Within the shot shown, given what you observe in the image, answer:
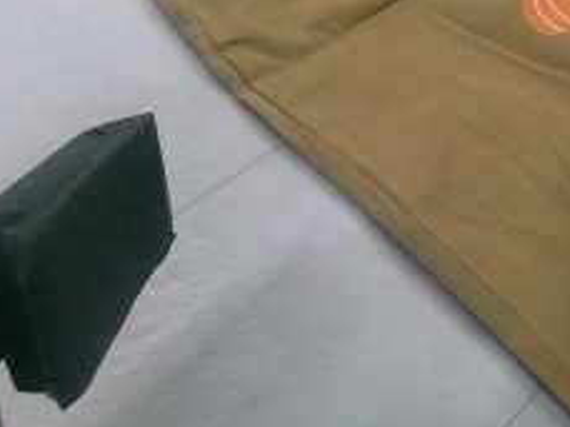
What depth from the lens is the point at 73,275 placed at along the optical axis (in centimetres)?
7.5

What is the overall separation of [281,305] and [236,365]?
1.7cm

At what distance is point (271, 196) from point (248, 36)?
5.1 cm

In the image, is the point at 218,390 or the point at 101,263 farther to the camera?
the point at 218,390

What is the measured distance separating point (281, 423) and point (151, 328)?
3.7 cm

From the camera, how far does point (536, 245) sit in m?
0.138

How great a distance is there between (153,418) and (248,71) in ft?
0.313

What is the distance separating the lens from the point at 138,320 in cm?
13.1

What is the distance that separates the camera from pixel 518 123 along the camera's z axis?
0.499 feet

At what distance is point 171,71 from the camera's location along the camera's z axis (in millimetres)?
166

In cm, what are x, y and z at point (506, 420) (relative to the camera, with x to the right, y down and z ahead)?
(5.1, 4.8, 12.0)

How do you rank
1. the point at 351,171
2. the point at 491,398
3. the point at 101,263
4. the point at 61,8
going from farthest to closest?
the point at 61,8 → the point at 351,171 → the point at 491,398 → the point at 101,263

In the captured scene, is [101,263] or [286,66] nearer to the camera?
[101,263]

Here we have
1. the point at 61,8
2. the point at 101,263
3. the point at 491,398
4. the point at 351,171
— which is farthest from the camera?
the point at 61,8

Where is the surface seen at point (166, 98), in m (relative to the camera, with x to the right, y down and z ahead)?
(-0.034, -0.034, 0.161)

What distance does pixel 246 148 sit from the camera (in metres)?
0.153

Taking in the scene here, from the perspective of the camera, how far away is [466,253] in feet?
0.449

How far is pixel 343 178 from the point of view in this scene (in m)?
0.147

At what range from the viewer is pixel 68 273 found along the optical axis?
0.074m

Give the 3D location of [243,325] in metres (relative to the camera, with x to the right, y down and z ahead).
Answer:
(-0.009, 0.026, 0.131)

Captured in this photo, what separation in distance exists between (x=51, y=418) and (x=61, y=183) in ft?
0.229

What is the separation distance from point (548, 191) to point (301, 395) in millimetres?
87

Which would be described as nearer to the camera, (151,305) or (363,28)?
(151,305)
